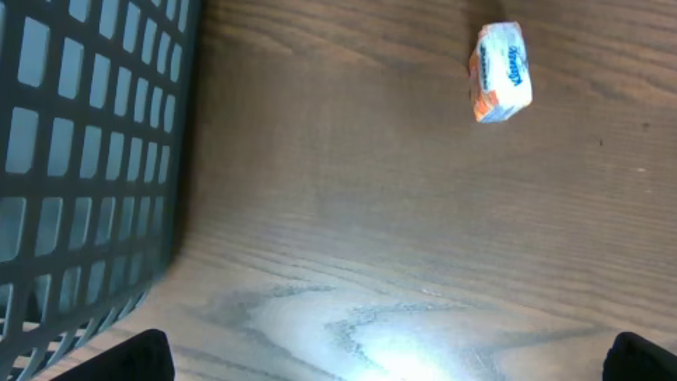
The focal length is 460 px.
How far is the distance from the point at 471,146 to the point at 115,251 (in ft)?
0.851

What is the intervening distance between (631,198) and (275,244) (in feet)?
0.941

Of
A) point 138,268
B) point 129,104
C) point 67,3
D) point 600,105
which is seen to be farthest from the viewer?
point 600,105

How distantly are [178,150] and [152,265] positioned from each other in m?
0.089

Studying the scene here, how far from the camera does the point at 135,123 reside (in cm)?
28.5

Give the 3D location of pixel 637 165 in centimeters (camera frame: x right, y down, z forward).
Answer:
(23.6, -2.0, 33.7)

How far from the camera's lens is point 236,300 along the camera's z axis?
0.380 meters

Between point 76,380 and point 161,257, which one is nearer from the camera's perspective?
point 76,380

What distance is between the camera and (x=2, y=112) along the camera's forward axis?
0.183 meters

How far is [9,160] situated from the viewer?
0.624 feet

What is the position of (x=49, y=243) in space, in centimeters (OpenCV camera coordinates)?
(-13.1, 2.4, 22.1)

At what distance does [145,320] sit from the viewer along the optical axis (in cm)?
39.0

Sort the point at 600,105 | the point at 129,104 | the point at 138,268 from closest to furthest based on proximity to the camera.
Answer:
the point at 129,104, the point at 138,268, the point at 600,105

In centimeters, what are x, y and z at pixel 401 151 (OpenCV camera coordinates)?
(5.1, -3.1, 36.4)

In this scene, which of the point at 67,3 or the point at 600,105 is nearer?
the point at 67,3

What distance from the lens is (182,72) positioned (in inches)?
14.02

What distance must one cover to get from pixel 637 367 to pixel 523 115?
0.996 ft

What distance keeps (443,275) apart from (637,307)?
154 mm

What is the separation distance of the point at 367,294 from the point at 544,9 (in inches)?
10.65

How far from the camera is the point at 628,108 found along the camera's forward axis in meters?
0.340

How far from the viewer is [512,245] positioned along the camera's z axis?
349 millimetres

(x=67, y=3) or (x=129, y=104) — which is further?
(x=129, y=104)

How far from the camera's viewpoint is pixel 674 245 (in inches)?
13.02
